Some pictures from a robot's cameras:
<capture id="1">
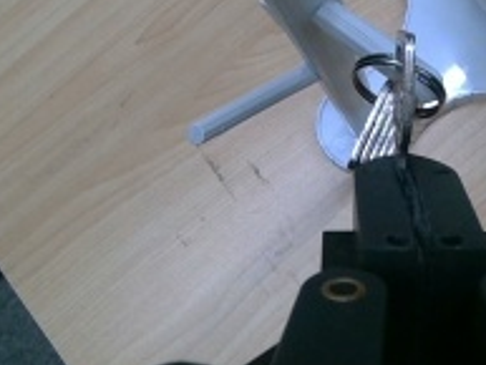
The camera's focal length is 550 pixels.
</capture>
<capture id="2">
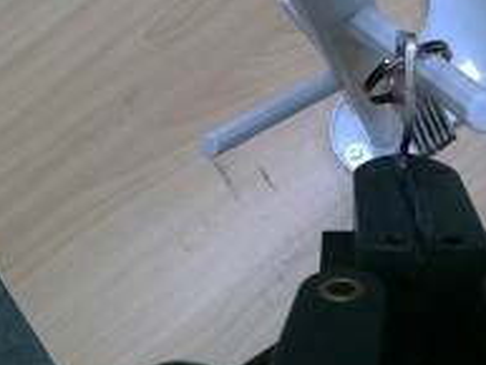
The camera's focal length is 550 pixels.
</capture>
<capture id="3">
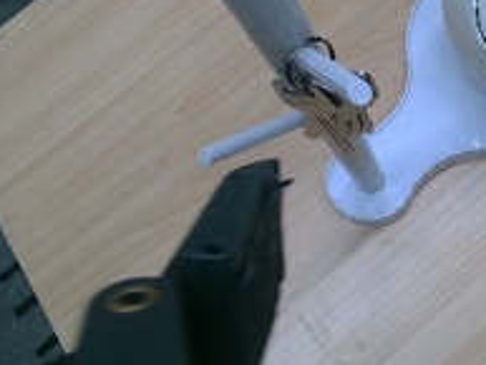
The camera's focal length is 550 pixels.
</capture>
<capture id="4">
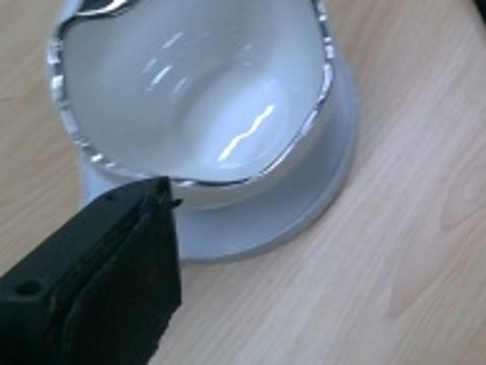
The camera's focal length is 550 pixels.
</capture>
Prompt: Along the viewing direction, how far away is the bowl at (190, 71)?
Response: 33.1 centimeters

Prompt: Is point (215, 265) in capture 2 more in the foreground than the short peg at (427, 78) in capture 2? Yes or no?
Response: no

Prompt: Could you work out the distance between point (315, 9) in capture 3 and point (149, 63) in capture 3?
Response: 13.9 centimeters

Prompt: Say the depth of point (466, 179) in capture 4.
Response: 29.4 centimeters

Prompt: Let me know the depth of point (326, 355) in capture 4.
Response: 28.4 centimeters

